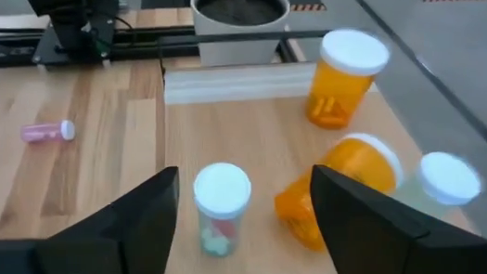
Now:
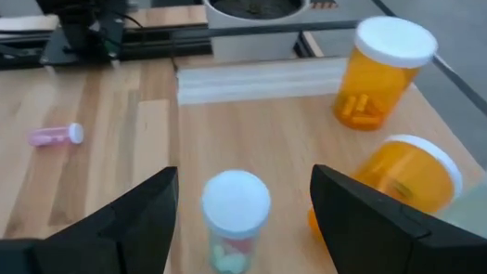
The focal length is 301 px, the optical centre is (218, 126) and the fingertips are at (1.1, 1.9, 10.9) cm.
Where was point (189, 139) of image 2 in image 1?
[175, 136]
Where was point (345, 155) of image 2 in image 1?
[312, 151]
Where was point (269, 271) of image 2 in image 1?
[247, 251]
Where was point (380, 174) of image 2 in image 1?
[337, 166]
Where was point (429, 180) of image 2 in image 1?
[377, 172]
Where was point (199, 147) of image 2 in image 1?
[184, 143]
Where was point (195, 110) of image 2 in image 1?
[181, 109]
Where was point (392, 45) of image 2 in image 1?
[351, 56]
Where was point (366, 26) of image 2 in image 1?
[329, 39]
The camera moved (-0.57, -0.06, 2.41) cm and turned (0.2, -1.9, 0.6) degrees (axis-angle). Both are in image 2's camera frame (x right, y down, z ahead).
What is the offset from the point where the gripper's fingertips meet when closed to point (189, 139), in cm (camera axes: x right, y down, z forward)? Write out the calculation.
Same point in image 1: (175, 136)
Lens distortion: small
Without the rotation = (175, 136) rotated by (-0.2, 1.9, -0.6) degrees = (185, 137)
Parallax in x = 185 - 189 = -4 px, too small to triangulate
Depth by eye ~ 21.1 cm
Right of the camera = (x - centre x) * depth / focal length = (189 - 218) * 21.1 / 301 = -2.0 cm
Down from the camera = (y - centre y) * depth / focal length = (139 - 126) * 21.1 / 301 = 0.9 cm
Offset = (right, down, depth) - fingertips = (-2.0, 0.9, 21.1) - (1.1, 1.9, 10.9) = (-3.1, -1.0, 10.2) cm
Between the fingers? no
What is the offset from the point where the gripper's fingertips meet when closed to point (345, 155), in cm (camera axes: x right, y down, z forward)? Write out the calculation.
Same point in image 1: (312, 151)
Lens distortion: small
Without the rotation = (312, 151) rotated by (-0.2, 1.9, -0.6) degrees = (323, 151)
Parallax in x = 323 - 345 = -22 px
Pixels from centre = 323 - 218 = 105 px
Depth = (focal length * move right - pixels from centre * move ahead) / parallax = (301 * (-0.57) - 105 * 2.41) / (-22) = (-171.57 - 253.05) / (-22) = -424.62 / (-22) = 19.3 cm
Right of the camera = (x - centre x) * depth / focal length = (345 - 218) * 19.3 / 301 = 8.1 cm
Down from the camera = (y - centre y) * depth / focal length = (155 - 126) * 19.3 / 301 = 1.9 cm
Offset = (right, down, depth) - fingertips = (8.1, 1.9, 19.3) - (1.1, 1.9, 10.9) = (7.0, 0.0, 8.4) cm
Between the fingers? no
